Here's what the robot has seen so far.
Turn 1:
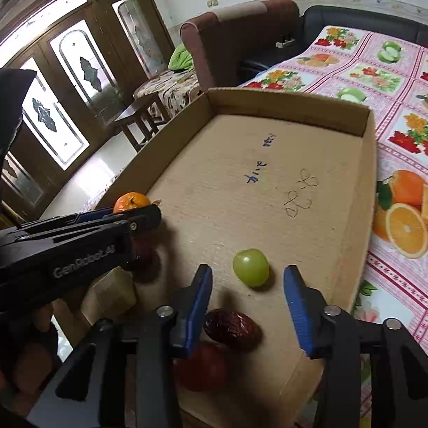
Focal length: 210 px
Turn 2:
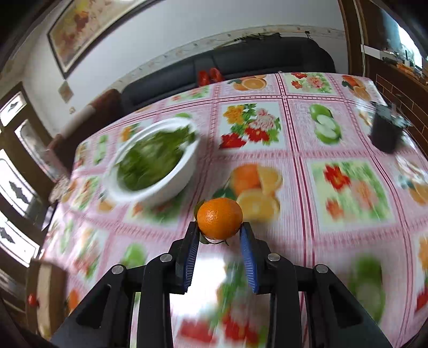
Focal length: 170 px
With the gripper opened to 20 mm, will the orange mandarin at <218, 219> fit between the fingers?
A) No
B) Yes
A) No

